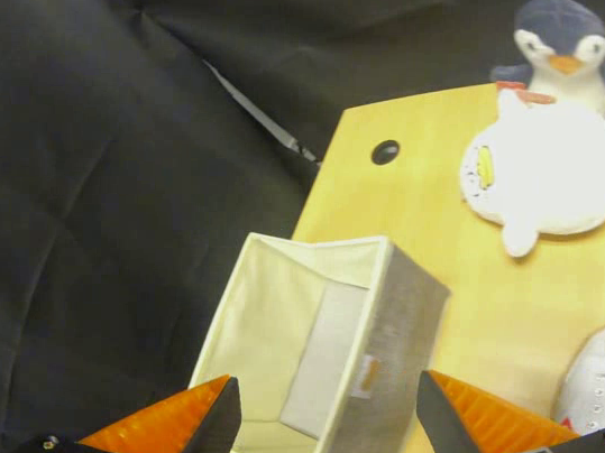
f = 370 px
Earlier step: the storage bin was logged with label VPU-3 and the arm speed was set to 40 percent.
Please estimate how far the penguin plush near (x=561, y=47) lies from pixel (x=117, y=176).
Straight line: 91.9 cm.
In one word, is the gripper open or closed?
Open
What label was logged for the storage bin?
VPU-3
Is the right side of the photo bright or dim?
Bright, partly overexposed
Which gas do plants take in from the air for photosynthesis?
Carbon dioxide
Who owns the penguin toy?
Can't tell from the photo
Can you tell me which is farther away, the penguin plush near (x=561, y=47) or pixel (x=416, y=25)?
Pixel (x=416, y=25), by depth.
